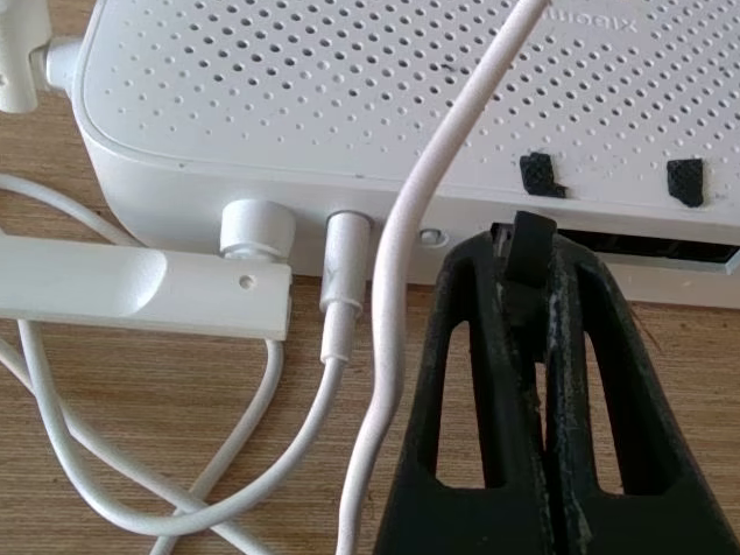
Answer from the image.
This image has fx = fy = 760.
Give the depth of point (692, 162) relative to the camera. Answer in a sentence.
It's about 138 mm away.
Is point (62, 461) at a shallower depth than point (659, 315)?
Yes.
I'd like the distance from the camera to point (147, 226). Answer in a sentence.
The camera is 149 mm from point (147, 226).
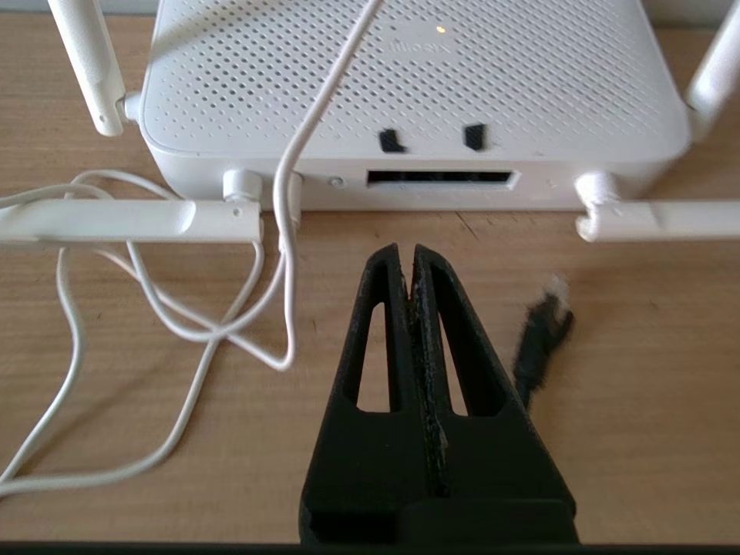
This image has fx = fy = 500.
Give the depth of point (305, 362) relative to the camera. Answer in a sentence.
It's about 170 mm away.
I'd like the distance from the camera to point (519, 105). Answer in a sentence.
The camera is 175 mm from point (519, 105).
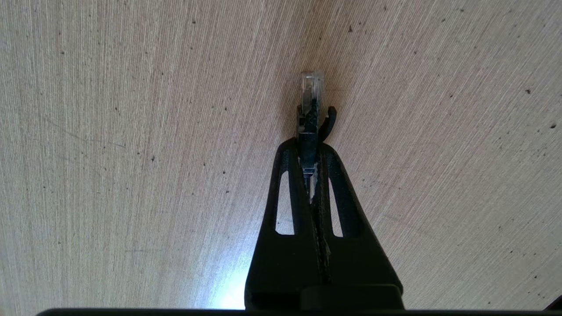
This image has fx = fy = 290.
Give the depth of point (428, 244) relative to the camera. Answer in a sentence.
It's about 162 mm away.
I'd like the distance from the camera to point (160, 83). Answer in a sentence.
The camera is 114 mm from point (160, 83).
